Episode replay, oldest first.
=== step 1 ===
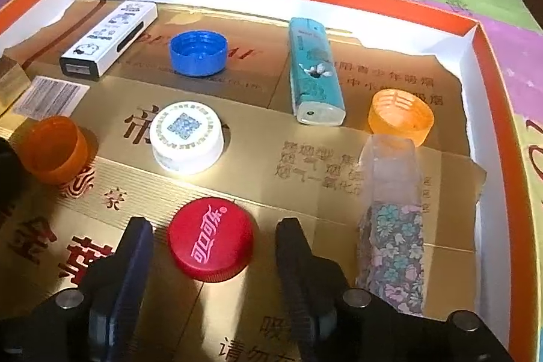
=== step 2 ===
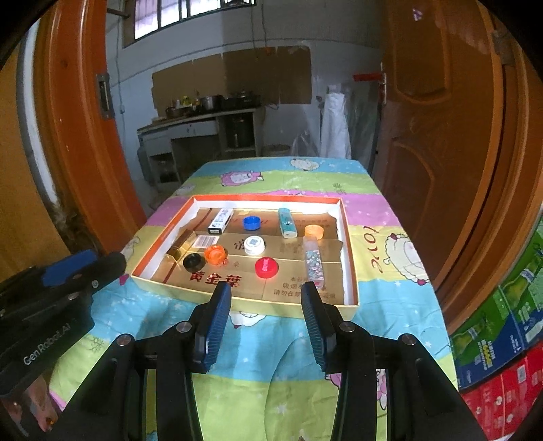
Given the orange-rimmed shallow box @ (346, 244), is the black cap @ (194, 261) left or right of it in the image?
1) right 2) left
2)
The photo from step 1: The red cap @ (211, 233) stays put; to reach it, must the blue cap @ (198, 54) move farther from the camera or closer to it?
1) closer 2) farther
1)
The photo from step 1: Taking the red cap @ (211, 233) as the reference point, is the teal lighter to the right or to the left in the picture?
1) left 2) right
2)
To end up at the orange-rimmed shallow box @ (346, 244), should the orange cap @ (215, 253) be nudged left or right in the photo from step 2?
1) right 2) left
1)
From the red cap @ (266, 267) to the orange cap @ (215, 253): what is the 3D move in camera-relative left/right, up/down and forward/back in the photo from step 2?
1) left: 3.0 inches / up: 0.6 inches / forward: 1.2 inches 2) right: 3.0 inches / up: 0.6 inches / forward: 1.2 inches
1)
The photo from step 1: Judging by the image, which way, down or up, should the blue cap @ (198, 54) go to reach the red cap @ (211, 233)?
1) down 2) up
1)
